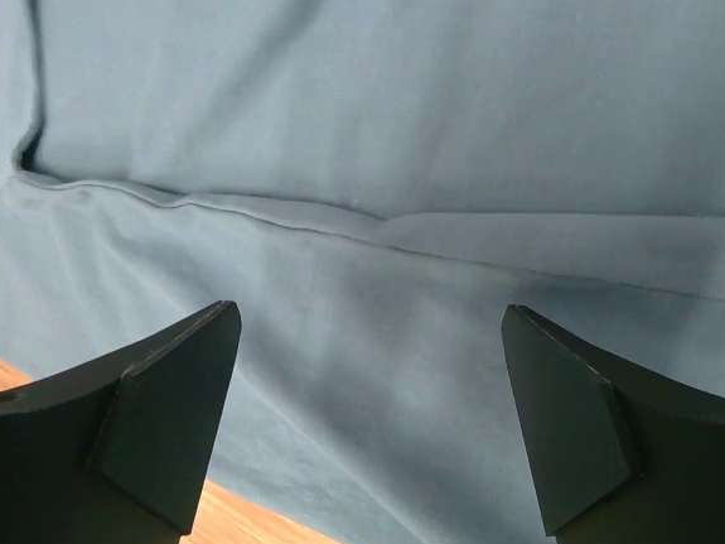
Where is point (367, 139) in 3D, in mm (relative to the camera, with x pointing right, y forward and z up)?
(2, 176, 47)

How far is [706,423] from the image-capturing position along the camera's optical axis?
0.06m

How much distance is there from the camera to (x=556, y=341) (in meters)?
0.11

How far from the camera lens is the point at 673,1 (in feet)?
0.41

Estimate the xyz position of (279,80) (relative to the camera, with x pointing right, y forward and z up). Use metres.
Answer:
(-0.032, 0.190, 0.075)

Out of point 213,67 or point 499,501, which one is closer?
point 499,501

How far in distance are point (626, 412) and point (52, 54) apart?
304 millimetres

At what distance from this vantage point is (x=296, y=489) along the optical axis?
0.706 feet

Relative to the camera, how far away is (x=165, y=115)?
223 millimetres

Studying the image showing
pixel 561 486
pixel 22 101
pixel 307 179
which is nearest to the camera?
pixel 561 486

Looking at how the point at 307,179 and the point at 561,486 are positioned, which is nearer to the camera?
the point at 561,486

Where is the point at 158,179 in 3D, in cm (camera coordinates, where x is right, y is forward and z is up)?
(-9.5, 23.1, 4.3)

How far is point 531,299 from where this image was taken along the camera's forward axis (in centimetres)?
15.5

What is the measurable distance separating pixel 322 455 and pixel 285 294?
0.223 feet

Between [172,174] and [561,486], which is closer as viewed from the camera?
[561,486]

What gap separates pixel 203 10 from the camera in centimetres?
20.4

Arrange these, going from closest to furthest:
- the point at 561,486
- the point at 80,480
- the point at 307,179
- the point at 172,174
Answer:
the point at 80,480 < the point at 561,486 < the point at 307,179 < the point at 172,174

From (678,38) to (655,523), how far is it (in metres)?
0.12

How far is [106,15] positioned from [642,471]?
0.902 feet

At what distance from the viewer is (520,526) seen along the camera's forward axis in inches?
6.58

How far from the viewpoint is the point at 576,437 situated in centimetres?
9.6

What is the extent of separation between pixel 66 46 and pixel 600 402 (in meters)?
0.29

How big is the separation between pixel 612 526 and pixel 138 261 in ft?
0.75
